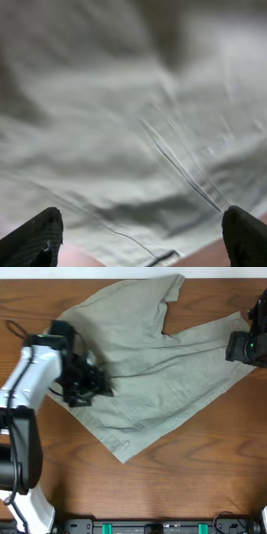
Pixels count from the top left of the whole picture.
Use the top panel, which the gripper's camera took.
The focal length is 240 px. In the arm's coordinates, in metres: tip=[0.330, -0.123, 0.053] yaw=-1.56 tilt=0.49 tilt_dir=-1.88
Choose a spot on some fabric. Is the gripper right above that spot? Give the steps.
Fabric: pixel (126, 111)
Where the gripper would land: (92, 133)
Offset right in the picture ≈ 0.022 m
Offset up in the picture ≈ 0.011 m
Picture right, in the arm's axes = (cos(yaw), sin(yaw)) = (cos(-1.56), sin(-1.56)) = (0.011, -1.000)
Picture up, in the arm's axes = (-sin(yaw), cos(yaw)) = (1.000, 0.011)
Move = offset right × picture right + offset up × picture up = 0.022 × (0.011, -1.000) + 0.011 × (1.000, 0.011) = (0.011, -0.022) m
Target = tip + move = (0.330, -0.123) + (0.011, -0.022) = (0.341, -0.145) m
Distance to move = √(0.011² + (-0.022)²) = 0.025 m
Lined up (within 0.02 m)? 0.025 ≥ 0.02, so no
